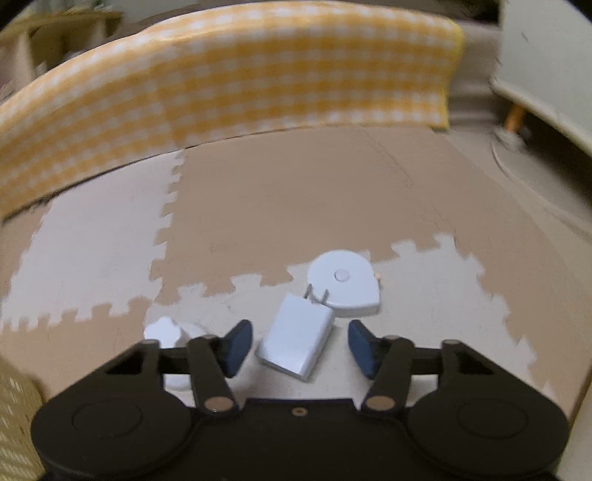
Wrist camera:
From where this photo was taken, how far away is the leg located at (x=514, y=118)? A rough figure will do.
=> Approximately 40 cm
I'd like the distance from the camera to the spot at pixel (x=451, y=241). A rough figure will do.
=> Approximately 24 cm
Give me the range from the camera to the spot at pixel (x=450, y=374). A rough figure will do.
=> Approximately 6 cm
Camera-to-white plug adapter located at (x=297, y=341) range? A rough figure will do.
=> Approximately 16 cm
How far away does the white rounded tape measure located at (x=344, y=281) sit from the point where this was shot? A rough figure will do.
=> Approximately 20 cm
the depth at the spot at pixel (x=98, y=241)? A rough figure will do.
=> Approximately 27 cm
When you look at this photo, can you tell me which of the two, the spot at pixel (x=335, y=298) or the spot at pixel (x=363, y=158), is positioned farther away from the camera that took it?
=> The spot at pixel (x=363, y=158)
